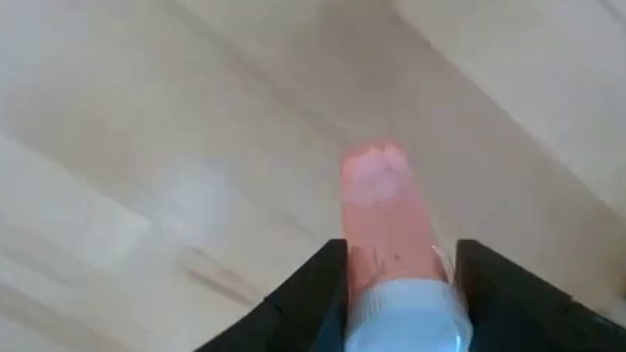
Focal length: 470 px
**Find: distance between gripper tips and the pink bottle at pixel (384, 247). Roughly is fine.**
Something like 0.01 m.

